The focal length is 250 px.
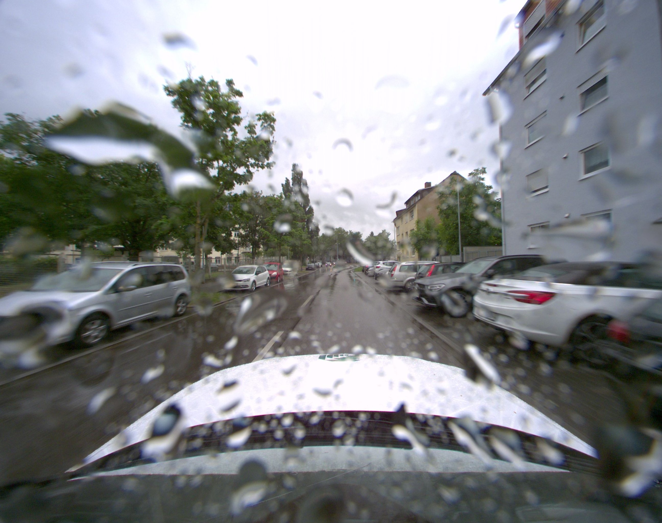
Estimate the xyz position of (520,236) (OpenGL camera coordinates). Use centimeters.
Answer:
(1073, 138, -1435)

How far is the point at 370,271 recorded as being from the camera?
24.1 m

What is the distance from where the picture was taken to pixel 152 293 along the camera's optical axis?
6.40 metres

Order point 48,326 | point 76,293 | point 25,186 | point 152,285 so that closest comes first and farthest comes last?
point 48,326 → point 76,293 → point 152,285 → point 25,186

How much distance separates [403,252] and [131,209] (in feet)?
118

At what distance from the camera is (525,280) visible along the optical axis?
161 inches

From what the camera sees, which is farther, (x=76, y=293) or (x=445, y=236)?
(x=445, y=236)

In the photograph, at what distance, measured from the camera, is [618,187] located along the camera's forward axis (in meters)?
9.27

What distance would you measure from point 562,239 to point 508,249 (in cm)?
385

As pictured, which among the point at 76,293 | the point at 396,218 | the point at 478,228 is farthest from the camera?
the point at 396,218

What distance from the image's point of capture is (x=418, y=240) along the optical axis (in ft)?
102

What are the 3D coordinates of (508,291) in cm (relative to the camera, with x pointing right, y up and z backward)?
(283, -51, -405)

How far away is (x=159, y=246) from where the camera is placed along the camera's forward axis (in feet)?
54.6

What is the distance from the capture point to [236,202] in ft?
43.2

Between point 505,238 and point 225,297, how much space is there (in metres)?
16.4

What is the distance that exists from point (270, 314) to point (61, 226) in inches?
588

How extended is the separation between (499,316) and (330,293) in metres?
8.08

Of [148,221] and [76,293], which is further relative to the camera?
[148,221]

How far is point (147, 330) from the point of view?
608 centimetres

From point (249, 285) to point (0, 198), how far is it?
12.1 metres

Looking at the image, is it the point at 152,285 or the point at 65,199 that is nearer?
the point at 152,285

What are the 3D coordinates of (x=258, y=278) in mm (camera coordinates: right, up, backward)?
(-4552, -1073, -14590)

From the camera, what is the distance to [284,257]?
175 feet
